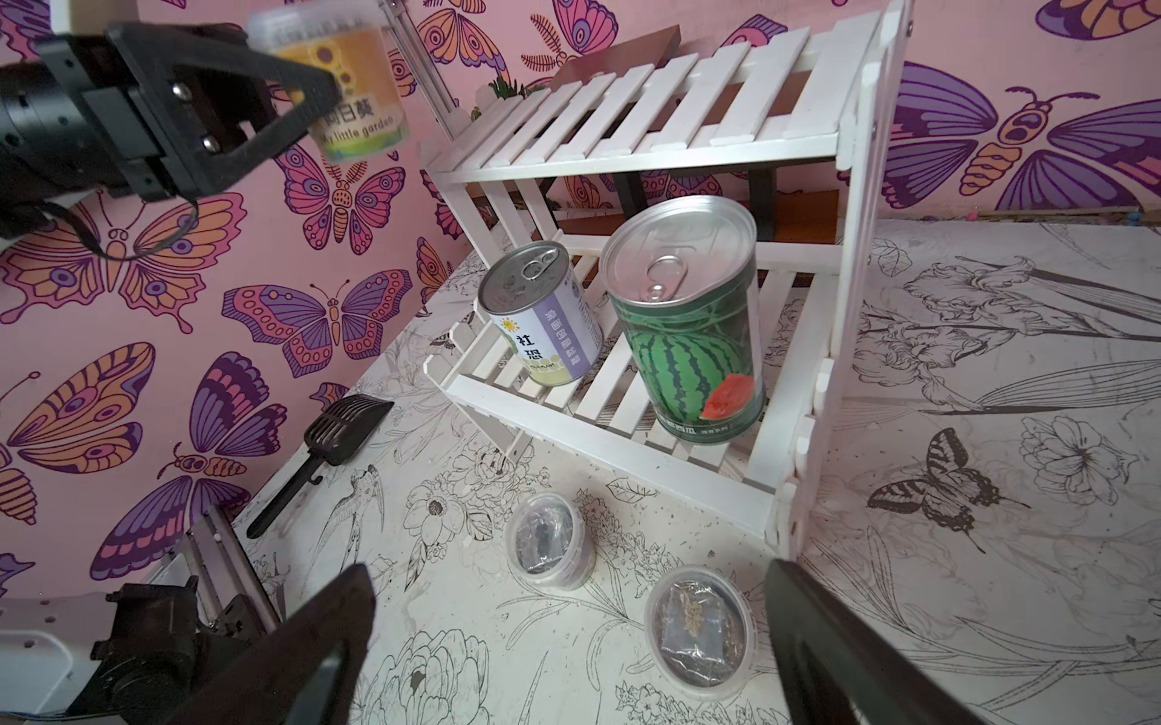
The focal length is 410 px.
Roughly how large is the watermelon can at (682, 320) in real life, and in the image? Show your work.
Real size ~ 13.3 cm
Endpoints: (676, 198), (688, 440)
Apparent size = sqrt((688 - 676)**2 + (440 - 198)**2) = 242 px
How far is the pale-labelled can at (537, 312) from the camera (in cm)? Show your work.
Real size ~ 10.8 cm
Endpoints: (512, 251), (567, 382)
Apparent size = sqrt((567 - 512)**2 + (382 - 251)**2) = 142 px
Distance = focal length * real size / apparent size = 410 * 10.8 / 142 = 31.2 cm
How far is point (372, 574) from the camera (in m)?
0.459
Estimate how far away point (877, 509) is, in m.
0.316
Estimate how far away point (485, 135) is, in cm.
32.3
